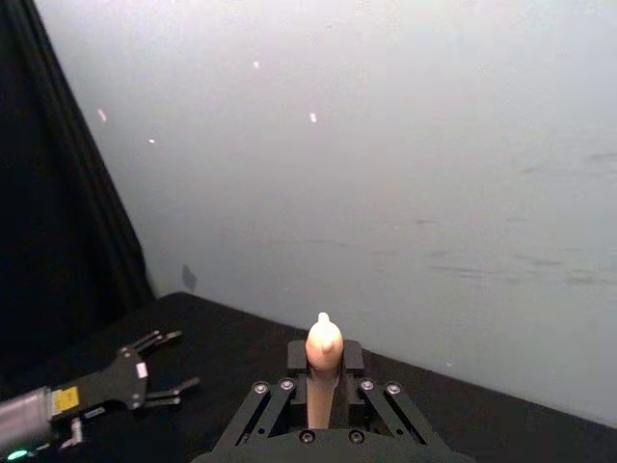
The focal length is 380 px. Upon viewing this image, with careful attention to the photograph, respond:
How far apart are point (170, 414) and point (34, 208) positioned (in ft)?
2.120

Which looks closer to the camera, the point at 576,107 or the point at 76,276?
the point at 576,107

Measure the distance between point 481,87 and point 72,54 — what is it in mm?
882

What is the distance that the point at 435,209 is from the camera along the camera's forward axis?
43.1cm

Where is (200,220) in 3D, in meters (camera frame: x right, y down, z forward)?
(-0.216, -0.023, 0.770)

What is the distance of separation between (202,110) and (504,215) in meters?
0.481

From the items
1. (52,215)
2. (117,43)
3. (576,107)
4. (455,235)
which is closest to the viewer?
(576,107)

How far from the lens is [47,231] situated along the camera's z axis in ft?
2.980

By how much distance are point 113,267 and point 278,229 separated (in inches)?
22.86

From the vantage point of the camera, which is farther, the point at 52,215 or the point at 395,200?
the point at 52,215

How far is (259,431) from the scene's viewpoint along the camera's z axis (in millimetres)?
111

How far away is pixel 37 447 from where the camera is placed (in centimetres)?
38.6

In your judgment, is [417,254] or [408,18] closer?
[408,18]

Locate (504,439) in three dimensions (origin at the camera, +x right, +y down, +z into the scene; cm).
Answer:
(21.2, 22.2, 40.2)

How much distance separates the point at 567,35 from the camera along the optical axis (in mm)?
300

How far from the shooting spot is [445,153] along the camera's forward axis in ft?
1.306

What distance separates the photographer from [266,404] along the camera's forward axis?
126 millimetres

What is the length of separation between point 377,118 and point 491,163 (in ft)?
0.438

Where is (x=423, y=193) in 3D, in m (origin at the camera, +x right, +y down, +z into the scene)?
(0.134, -0.044, 0.433)

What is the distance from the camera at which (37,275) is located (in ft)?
2.945

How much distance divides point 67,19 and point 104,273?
0.592 m

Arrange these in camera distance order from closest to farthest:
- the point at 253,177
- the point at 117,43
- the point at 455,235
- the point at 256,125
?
1. the point at 455,235
2. the point at 256,125
3. the point at 253,177
4. the point at 117,43

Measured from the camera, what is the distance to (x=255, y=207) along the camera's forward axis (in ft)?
2.099
